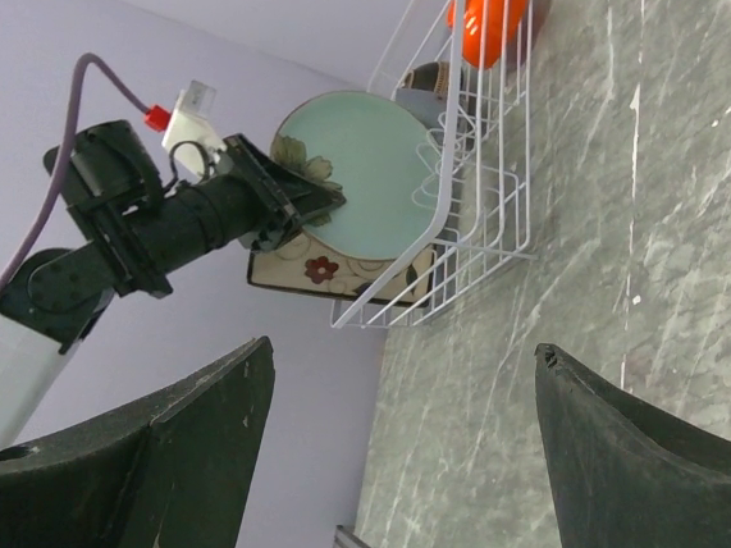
Kindly provide the distance between the spot at pixel (176, 85) and the spot at pixel (670, 190). [centimetres] 76.7 cm
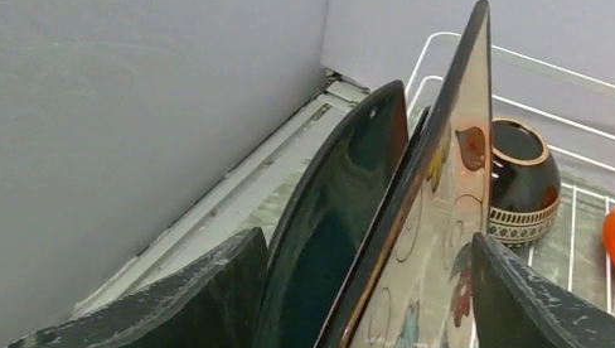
Kindly provide the distance between the spot at pixel (275, 272) and the spot at pixel (592, 269). [centimetres] 34.3 cm
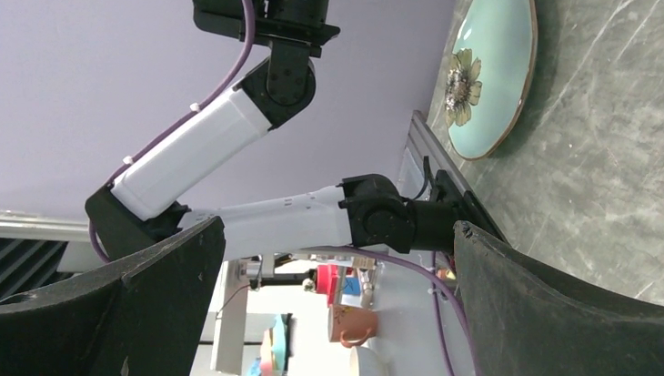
Kindly provide the distance between the spot at pixel (94, 5) and the spot at pixel (439, 328). [centimetres] 69.9 cm
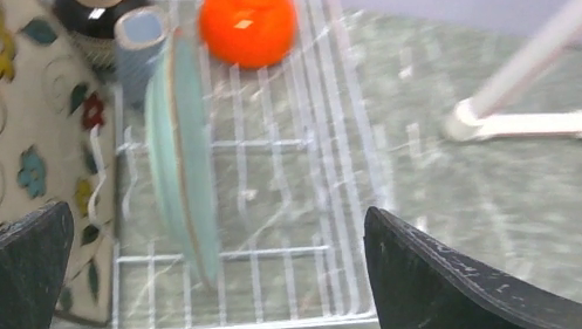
Kindly provide the distance between the spot at pixel (255, 326) and the spot at pixel (25, 144). [centimetres] 25.0 cm
